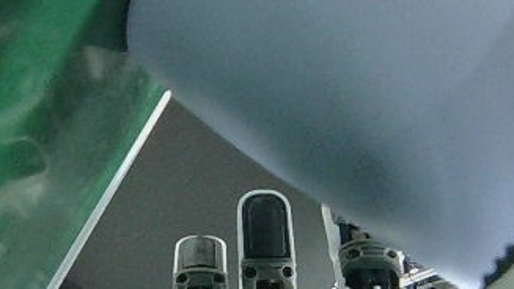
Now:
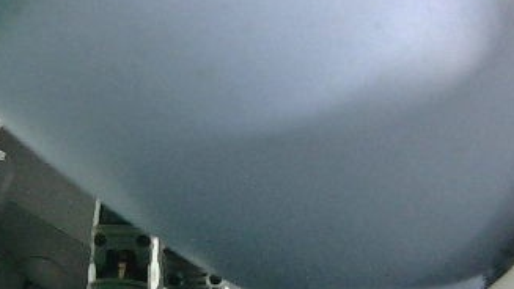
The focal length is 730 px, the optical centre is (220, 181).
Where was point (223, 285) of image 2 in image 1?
out of view
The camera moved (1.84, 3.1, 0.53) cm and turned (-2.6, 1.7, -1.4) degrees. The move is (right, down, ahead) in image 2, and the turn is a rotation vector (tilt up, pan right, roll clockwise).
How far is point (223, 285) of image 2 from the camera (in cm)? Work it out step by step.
Same point in image 1: out of view, so can't triangulate
Estimated depth ≈ 19.0 cm
